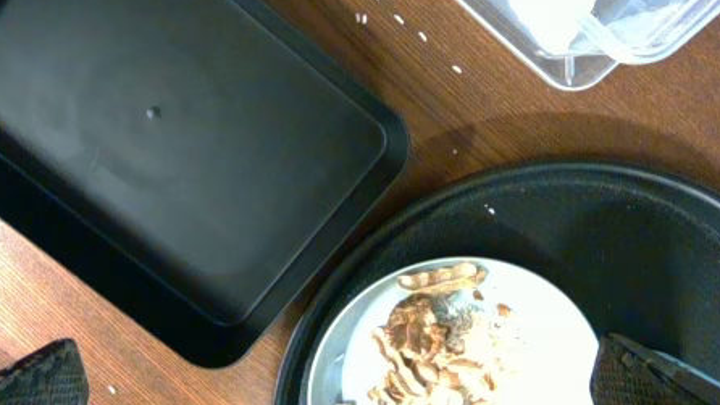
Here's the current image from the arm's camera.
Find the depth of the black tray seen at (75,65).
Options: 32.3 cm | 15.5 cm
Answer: 32.3 cm
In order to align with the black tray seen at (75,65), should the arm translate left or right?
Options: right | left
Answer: left
